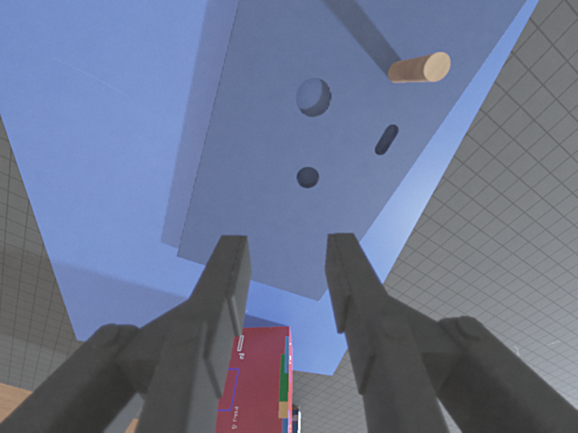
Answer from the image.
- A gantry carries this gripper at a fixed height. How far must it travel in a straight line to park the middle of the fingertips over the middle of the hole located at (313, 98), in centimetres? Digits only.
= 4.7
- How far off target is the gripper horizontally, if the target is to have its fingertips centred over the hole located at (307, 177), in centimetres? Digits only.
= 1.1
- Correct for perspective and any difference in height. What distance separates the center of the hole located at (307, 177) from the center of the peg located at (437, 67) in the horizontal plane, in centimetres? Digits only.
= 7.1
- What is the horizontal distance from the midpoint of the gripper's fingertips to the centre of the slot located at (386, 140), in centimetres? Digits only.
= 6.0
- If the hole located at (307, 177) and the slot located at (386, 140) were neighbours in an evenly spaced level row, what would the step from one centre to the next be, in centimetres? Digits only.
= 5.0
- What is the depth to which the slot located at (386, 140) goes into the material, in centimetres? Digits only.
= 0.6
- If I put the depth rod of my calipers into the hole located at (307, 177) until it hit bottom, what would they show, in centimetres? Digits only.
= 0.8
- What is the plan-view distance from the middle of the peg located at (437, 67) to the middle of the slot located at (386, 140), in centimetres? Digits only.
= 3.4
